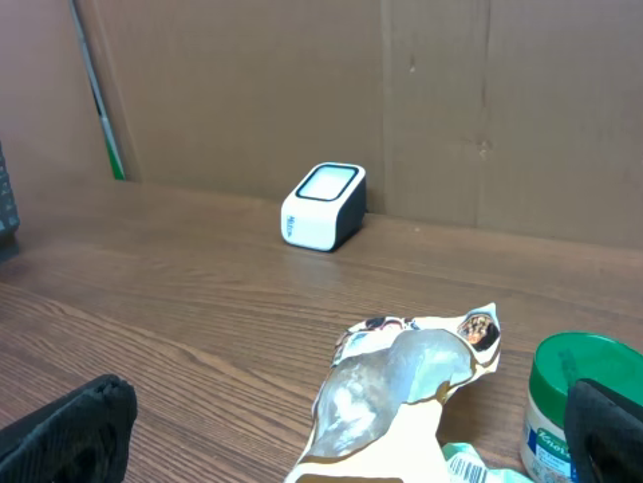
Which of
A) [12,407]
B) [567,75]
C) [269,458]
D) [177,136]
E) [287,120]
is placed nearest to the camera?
[269,458]

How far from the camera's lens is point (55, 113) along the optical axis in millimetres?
1004

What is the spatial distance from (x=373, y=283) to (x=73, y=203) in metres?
0.679

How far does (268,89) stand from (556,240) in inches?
20.12

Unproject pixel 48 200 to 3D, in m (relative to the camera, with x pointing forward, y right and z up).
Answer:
(0.922, -0.548, 0.083)

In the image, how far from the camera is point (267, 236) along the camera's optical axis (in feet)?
2.151

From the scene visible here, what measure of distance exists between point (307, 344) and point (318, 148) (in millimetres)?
402

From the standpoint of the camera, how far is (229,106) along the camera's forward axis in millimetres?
808

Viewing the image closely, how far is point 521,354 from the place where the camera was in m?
0.369

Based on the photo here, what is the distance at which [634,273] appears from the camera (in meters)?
0.468

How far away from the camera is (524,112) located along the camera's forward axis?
0.527m

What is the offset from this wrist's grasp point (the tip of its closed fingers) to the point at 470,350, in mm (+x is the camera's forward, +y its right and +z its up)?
(200, 97, -42)

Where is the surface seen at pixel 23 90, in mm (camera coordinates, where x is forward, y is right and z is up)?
(964, -626, 318)

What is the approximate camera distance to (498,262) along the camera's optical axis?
0.521 metres

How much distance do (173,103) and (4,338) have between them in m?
0.569

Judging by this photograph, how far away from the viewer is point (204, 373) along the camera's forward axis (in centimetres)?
39.2

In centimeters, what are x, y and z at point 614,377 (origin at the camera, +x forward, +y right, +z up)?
(22.6, 16.2, -7.5)

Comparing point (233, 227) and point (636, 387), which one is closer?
point (636, 387)

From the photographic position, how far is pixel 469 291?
0.469 metres

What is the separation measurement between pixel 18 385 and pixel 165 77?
65.5cm

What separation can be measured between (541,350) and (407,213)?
43.9 centimetres

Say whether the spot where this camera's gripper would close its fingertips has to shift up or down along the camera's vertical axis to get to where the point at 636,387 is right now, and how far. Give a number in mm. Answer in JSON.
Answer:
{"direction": "down", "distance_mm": 44}

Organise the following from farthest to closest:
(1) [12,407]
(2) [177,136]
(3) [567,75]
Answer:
1. (2) [177,136]
2. (3) [567,75]
3. (1) [12,407]

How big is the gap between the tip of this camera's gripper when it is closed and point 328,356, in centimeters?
31.1

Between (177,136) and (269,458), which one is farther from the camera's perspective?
(177,136)

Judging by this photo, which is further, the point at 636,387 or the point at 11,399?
the point at 11,399

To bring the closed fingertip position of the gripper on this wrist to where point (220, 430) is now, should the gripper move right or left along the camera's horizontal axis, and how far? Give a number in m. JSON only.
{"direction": "left", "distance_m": 0.083}
